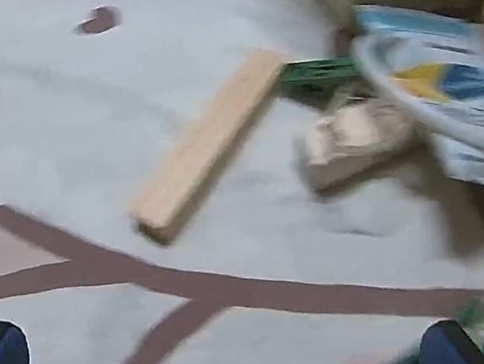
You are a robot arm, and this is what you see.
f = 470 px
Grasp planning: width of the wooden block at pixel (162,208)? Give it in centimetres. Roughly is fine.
Around 2cm, I'd say.
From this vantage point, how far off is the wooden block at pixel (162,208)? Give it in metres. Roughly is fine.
That's 0.18m.
